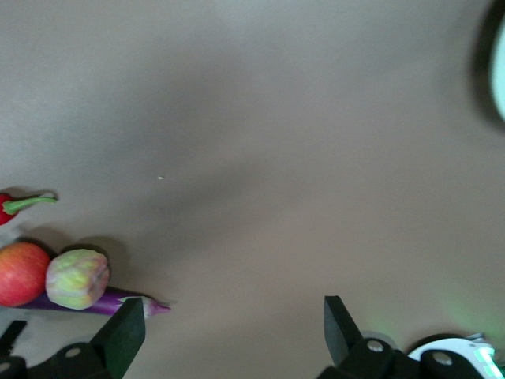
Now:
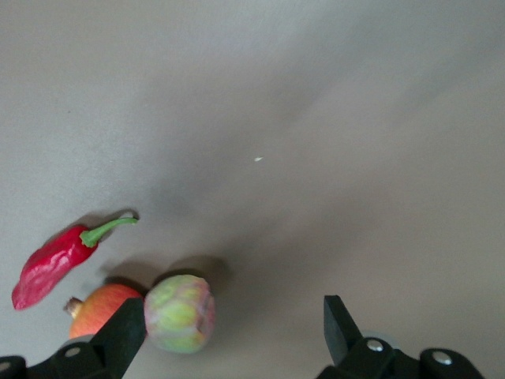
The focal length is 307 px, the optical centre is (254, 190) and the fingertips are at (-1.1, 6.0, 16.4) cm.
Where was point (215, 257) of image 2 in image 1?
[117, 240]
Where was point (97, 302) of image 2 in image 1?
[14, 251]
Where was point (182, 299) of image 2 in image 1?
[80, 268]
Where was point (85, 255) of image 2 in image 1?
[4, 220]
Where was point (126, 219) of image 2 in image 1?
[46, 199]
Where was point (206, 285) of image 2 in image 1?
[104, 260]
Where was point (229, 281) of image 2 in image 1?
[126, 260]
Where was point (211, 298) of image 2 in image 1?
[107, 271]
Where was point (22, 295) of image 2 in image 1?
out of view
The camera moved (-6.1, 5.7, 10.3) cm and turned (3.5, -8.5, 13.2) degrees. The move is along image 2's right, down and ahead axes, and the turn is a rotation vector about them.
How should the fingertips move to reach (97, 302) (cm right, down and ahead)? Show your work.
Same point in image 1: (14, 251)
Lens distortion: small
With the camera's turn undone = (14, 251) rotated by (-3.5, 8.5, -13.2) degrees = (96, 309)
Disparity in y = 309 - 302 = 7 px, too small to triangulate
Depth by eye: about 29.8 cm
Right of the camera: about -15.4 cm
Down from the camera: about 10.9 cm
Offset = (right, down, depth) - fingertips = (-15.4, 10.9, 29.8) - (-1.1, 6.0, 16.4) = (-14.3, 4.9, 13.4) cm
Between the fingers? no
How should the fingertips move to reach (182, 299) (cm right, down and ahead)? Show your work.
Same point in image 1: (80, 268)
Lens distortion: small, but there's too little parallax to triangulate reliably
Depth by eye: about 29.7 cm
Right of the camera = (x - centre x) * depth / focal length = (182 - 254) * 29.7 / 307 = -7.0 cm
Down from the camera = (y - centre y) * depth / focal length = (299 - 190) * 29.7 / 307 = 10.5 cm
Offset = (right, down, depth) - fingertips = (-7.0, 10.5, 29.7) - (-1.1, 6.0, 16.4) = (-5.9, 4.5, 13.3) cm
Between the fingers? no
